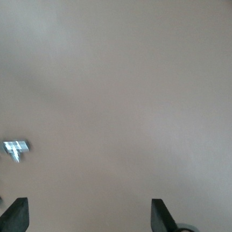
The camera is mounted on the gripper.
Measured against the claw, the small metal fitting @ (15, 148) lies left.
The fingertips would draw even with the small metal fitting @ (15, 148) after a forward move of 254 mm.
